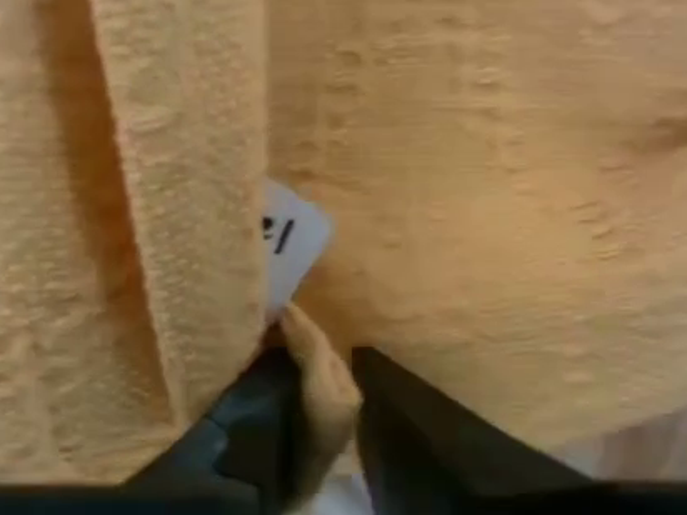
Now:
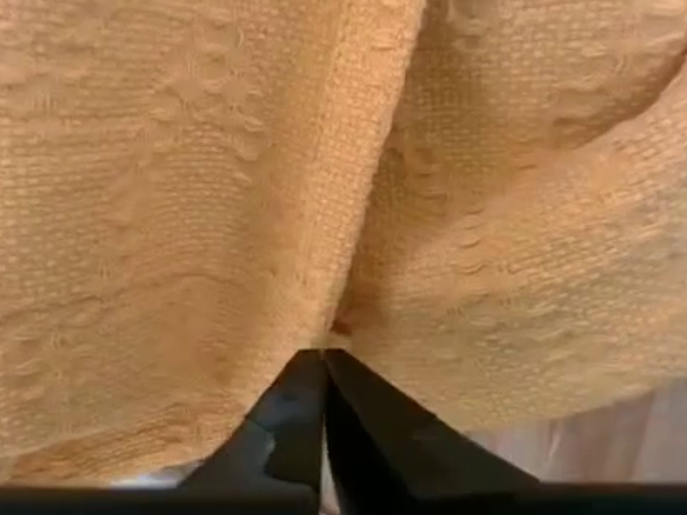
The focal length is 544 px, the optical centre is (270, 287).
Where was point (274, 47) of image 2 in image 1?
out of view
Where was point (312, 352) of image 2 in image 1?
on the gripper
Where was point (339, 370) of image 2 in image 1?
on the gripper
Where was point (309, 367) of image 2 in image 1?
on the gripper
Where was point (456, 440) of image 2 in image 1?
on the gripper
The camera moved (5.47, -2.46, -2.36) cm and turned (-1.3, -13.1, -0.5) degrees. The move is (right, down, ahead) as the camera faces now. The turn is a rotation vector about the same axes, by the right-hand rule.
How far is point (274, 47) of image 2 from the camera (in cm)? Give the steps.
Match in image 1: out of view, so can't triangulate
Depth ≈ 10.5 cm
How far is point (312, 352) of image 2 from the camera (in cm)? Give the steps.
Match in image 1: it moves with the camera, so can't triangulate
Depth ≈ 10.2 cm
